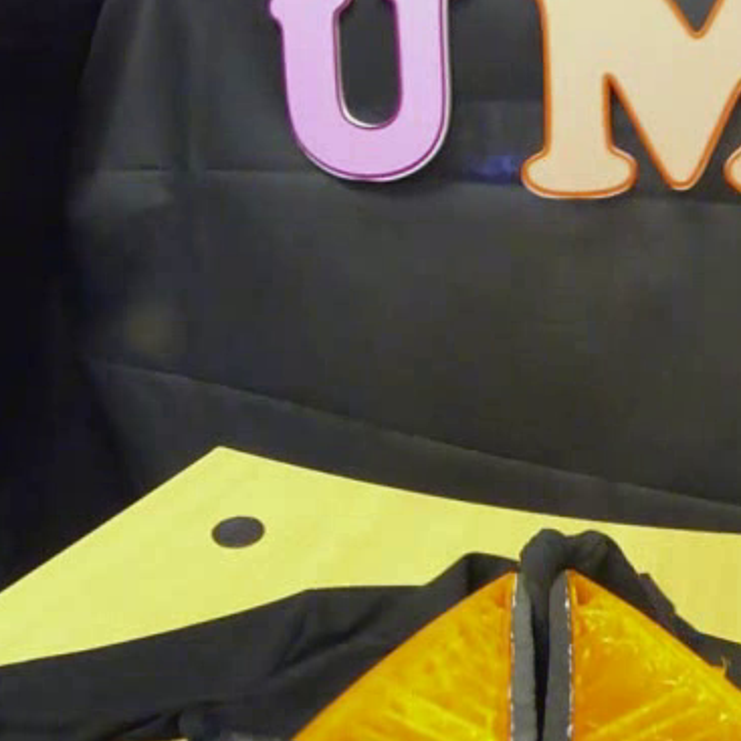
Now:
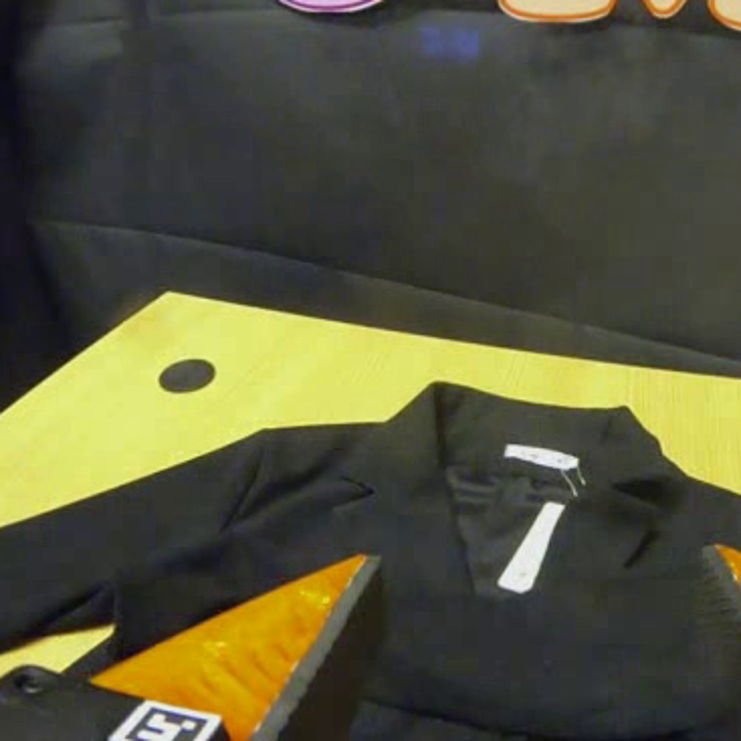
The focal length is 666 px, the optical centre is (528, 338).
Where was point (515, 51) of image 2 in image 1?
[544, 221]
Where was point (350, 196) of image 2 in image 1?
[393, 357]
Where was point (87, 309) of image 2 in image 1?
[145, 453]
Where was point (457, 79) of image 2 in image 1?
[489, 249]
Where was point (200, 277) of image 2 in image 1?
[252, 432]
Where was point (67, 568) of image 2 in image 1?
[129, 693]
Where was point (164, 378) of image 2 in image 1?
[216, 533]
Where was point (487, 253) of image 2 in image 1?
[525, 414]
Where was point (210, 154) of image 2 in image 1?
[260, 310]
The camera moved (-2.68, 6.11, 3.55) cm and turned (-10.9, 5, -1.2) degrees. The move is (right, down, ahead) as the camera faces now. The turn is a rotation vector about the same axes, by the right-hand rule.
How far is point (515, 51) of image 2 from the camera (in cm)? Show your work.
Match in image 1: (544, 221)
Lens distortion: too large to triangulate
Estimated depth: about 63.5 cm
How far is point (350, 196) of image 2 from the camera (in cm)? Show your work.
Match in image 1: (393, 357)
Lens distortion: too large to triangulate
Estimated depth: about 77.4 cm
